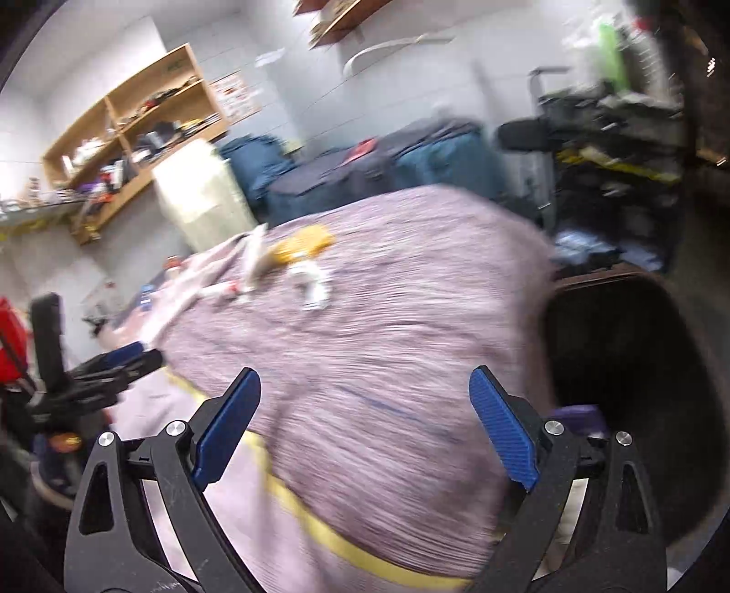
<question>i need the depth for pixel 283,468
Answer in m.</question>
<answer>0.15 meters</answer>
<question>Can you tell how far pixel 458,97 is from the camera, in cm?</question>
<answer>103 centimeters</answer>
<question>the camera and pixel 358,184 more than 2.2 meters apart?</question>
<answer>no</answer>
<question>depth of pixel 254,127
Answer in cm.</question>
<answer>241 centimeters</answer>
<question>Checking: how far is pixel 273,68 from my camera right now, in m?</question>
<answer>2.09 meters</answer>
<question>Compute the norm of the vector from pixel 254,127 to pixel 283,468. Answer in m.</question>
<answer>3.15 meters</answer>
